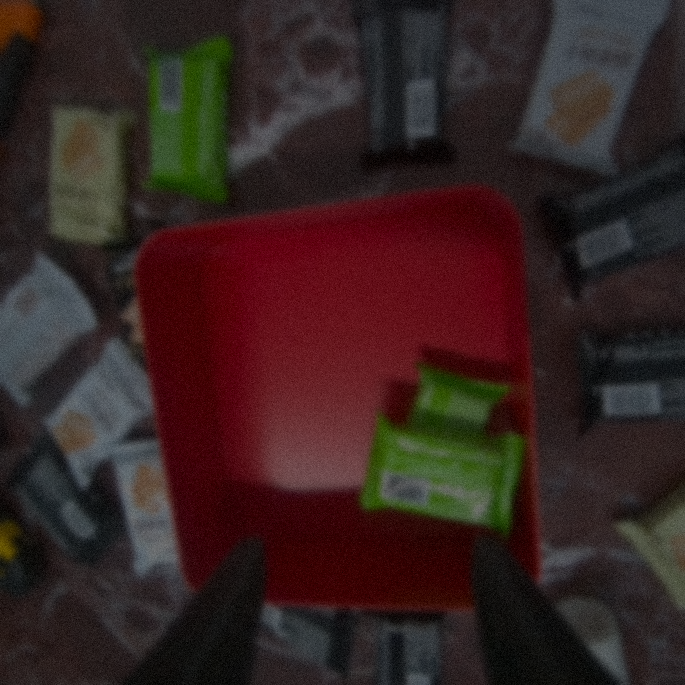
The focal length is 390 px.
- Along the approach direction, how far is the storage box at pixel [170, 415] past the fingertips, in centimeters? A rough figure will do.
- 10 cm
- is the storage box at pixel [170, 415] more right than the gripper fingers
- no
